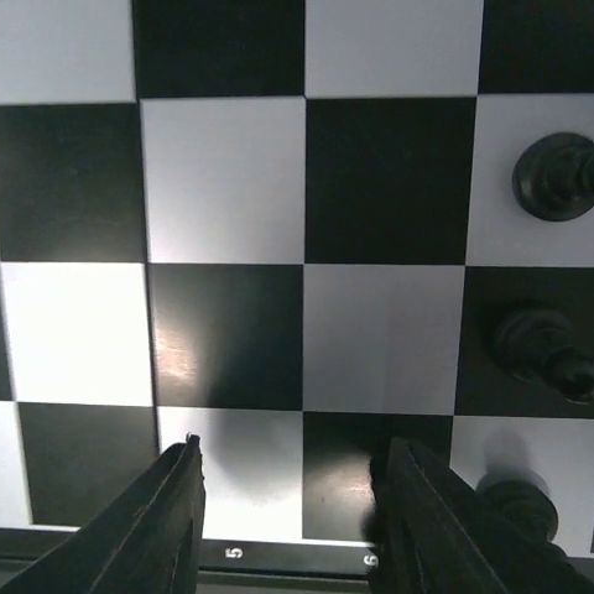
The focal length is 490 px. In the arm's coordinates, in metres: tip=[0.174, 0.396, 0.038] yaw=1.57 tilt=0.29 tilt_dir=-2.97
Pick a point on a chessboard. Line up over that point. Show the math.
Chessboard: at (229, 222)
Going straight down, the gripper lands at: (296, 444)
Offset right in the image ≈ -0.013 m
Offset up in the image ≈ 0.048 m
Image right, in the arm's axes = (cos(yaw), sin(yaw)) = (cos(1.57), sin(1.57)) = (0.001, 1.000)
Image up, in the arm's axes = (-sin(yaw), cos(yaw)) = (-1.000, 0.001)
Move = offset right · image right + offset up · image up = -0.013 · (0.001, 1.000) + 0.048 · (-1.000, 0.001) = (-0.048, -0.013) m
Target = tip + move = (0.174, 0.396) + (-0.048, -0.013) = (0.126, 0.383) m
Distance to move = √((-0.048)² + (-0.013)²) = 0.050 m
Lined up before moving (within 0.02 m)? 0.050 ≥ 0.02, so no
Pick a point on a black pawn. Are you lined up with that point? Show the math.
Black pawn: at (564, 173)
Going straight down, the gripper lands at: (296, 444)
Offset right in the image ≈ 0.045 m
Offset up in the image ≈ 0.056 m
Image right, in the arm's axes = (cos(yaw), sin(yaw)) = (cos(1.57), sin(1.57)) = (0.001, 1.000)
Image up, in the arm's axes = (-sin(yaw), cos(yaw)) = (-1.000, 0.001)
Move = offset right · image right + offset up · image up = 0.045 · (0.001, 1.000) + 0.056 · (-1.000, 0.001) = (-0.056, 0.045) m
Target = tip + move = (0.174, 0.396) + (-0.056, 0.045) = (0.118, 0.441) m
Distance to move = √((-0.056)² + 0.045²) = 0.072 m
Lined up (within 0.02 m)? 0.072 ≥ 0.02, so no
